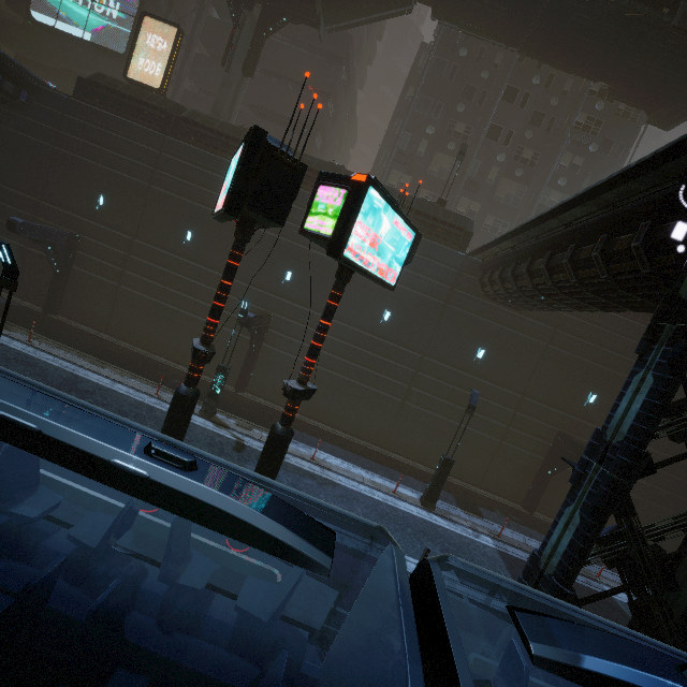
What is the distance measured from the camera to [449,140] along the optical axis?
2873 centimetres

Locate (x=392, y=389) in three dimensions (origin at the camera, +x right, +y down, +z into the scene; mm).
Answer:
(2797, 2613, 19672)

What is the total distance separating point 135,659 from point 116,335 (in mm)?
21402

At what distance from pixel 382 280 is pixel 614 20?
76.5 ft

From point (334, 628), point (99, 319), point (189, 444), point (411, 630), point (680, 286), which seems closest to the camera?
point (411, 630)

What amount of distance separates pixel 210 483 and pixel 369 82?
282 ft

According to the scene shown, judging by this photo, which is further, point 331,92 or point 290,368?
point 331,92

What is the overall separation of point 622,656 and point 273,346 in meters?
18.4

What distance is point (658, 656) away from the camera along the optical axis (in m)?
3.34

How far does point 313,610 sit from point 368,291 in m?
14.7

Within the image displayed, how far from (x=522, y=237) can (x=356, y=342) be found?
9593mm

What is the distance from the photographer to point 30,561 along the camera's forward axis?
394 centimetres

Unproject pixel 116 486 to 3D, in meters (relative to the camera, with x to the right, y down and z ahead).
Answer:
(-2.03, 1.28, 3.08)

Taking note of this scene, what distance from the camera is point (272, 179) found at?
20.8 feet

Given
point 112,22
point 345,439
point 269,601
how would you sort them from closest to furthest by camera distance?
point 269,601
point 345,439
point 112,22

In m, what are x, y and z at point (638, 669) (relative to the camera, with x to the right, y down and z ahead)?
(2.65, 2.93, 3.09)

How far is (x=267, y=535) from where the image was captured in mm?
3074

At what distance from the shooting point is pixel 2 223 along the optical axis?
20.2 metres

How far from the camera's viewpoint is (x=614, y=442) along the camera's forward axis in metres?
6.61

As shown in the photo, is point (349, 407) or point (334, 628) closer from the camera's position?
point (334, 628)

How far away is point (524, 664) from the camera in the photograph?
382 centimetres

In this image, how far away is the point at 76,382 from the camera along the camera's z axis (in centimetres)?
1406

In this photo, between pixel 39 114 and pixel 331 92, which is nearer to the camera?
pixel 39 114
